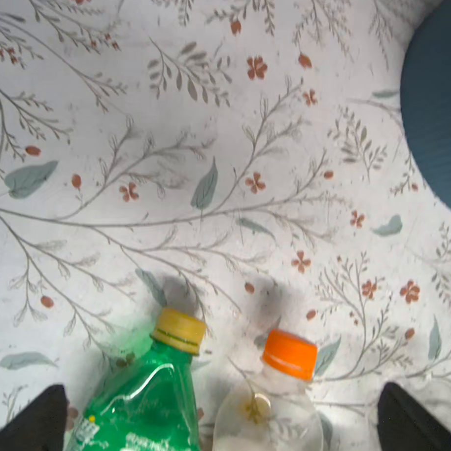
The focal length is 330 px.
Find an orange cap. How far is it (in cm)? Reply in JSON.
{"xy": [290, 354], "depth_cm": 19.0}
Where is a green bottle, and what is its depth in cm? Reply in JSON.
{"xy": [132, 449], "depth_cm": 17.5}
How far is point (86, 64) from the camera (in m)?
0.22
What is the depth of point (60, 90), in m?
0.21
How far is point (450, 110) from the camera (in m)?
0.23
